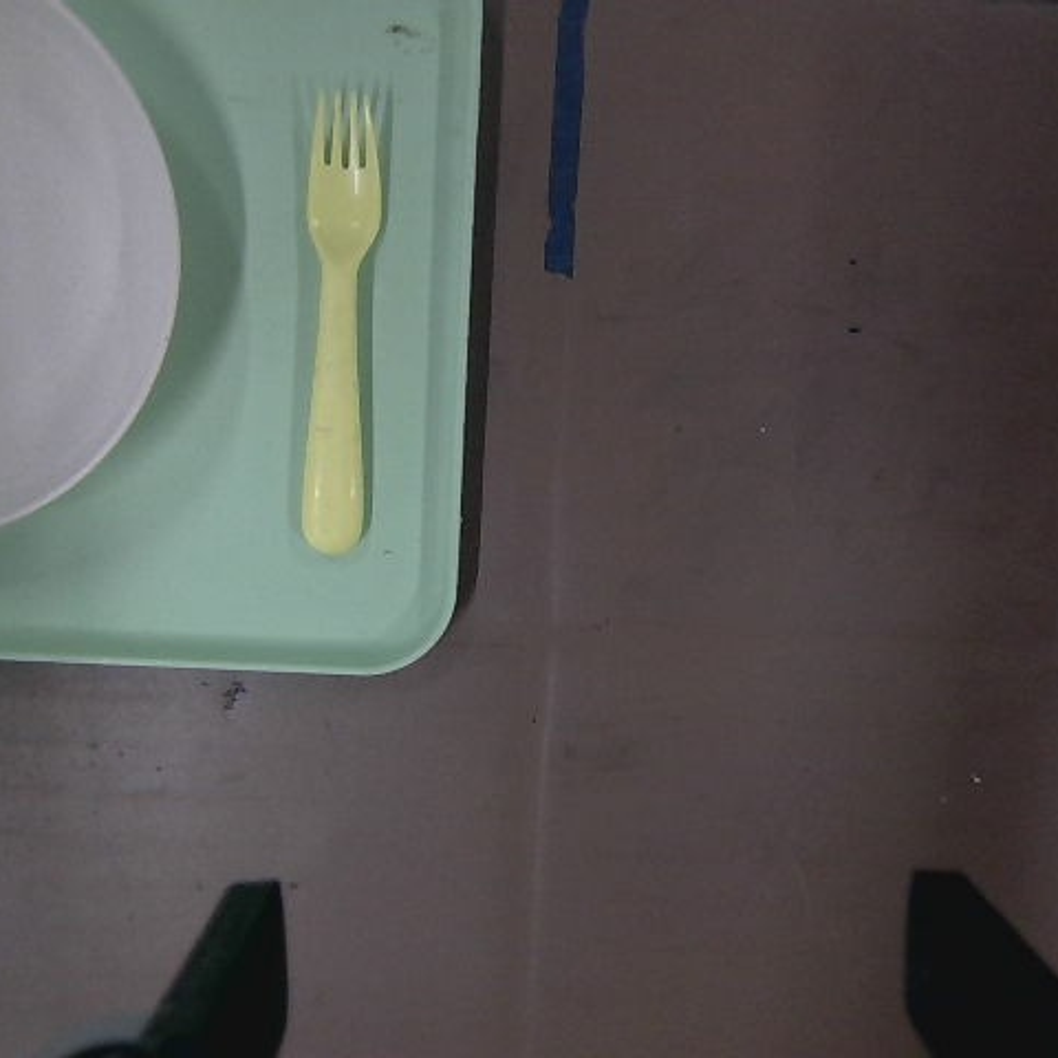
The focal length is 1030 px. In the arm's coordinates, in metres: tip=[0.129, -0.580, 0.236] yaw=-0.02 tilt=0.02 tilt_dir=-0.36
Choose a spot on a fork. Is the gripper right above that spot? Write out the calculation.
Fork: pixel (344, 170)
Where the gripper would land: (536, 612)
Gap right in the image ~ -0.062 m
Gap up in the image ~ 0.159 m
Image right, in the arm's axes = (cos(yaw), sin(yaw)) = (cos(-0.02), sin(-0.02)) = (1.000, -0.020)
Image up, in the arm's axes = (-sin(yaw), cos(yaw)) = (0.020, 1.000)
Move = gap right * image right + gap up * image up = -0.062 * (1.000, -0.020) + 0.159 * (0.020, 1.000) = (-0.059, 0.160) m
Goal = tip + move = (0.129, -0.580) + (-0.059, 0.160) = (0.070, -0.420) m
Length of the move = sqrt((-0.059)**2 + 0.160**2) = 0.171 m
Lined up (within 0.02 m)? 0.171 >= 0.02, so no
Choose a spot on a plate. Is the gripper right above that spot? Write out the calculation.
Plate: pixel (47, 203)
Where the gripper would land: (536, 612)
Gap right in the image ~ -0.165 m
Gap up in the image ~ 0.151 m
Image right, in the arm's axes = (cos(yaw), sin(yaw)) = (cos(-0.02), sin(-0.02)) = (1.000, -0.020)
Image up, in the arm's axes = (-sin(yaw), cos(yaw)) = (0.020, 1.000)
Move = gap right * image right + gap up * image up = -0.165 * (1.000, -0.020) + 0.151 * (0.020, 1.000) = (-0.162, 0.154) m
Goal = tip + move = (0.129, -0.580) + (-0.162, 0.154) = (-0.033, -0.426) m
Length of the move = sqrt((-0.162)**2 + 0.154**2) = 0.224 m
Lined up (within 0.02 m)? 0.224 >= 0.02, so no
